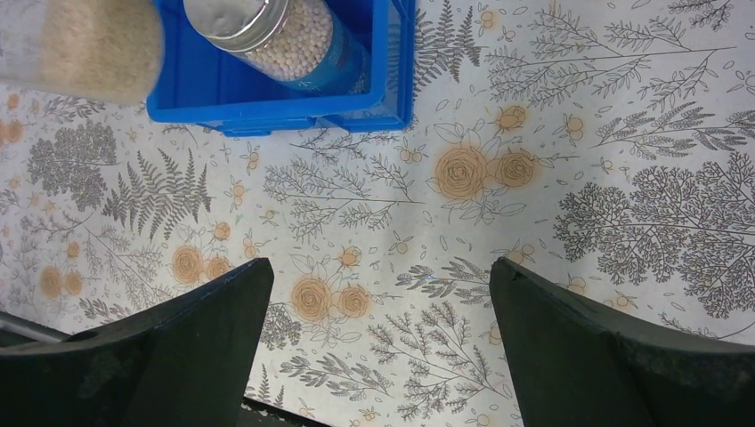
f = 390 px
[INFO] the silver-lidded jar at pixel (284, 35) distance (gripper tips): 15.1cm
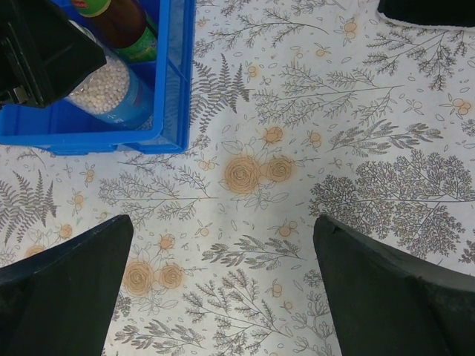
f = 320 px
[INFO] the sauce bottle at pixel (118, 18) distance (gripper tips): 23.7cm
